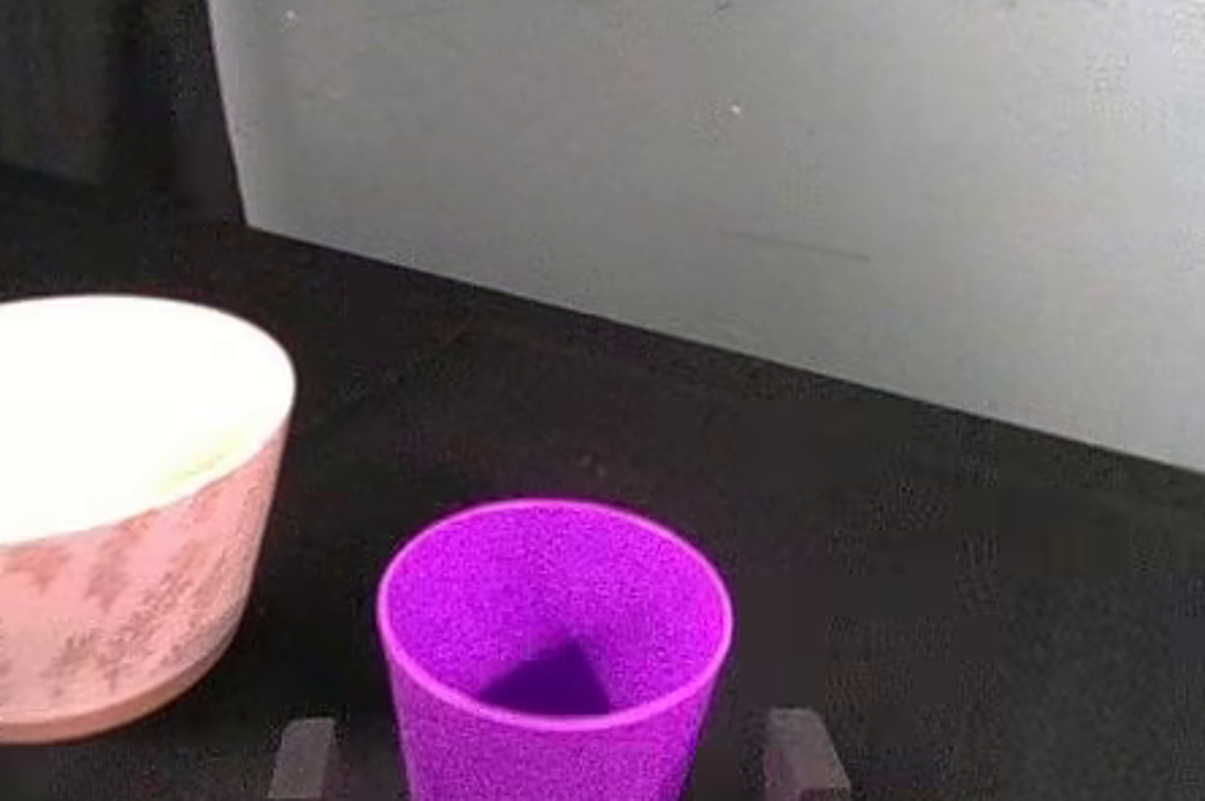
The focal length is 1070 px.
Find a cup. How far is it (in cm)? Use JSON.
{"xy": [553, 629], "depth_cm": 23.1}
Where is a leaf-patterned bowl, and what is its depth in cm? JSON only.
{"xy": [20, 493], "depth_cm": 33.4}
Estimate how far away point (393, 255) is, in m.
0.974
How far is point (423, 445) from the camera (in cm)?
41.5
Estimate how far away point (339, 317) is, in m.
0.516
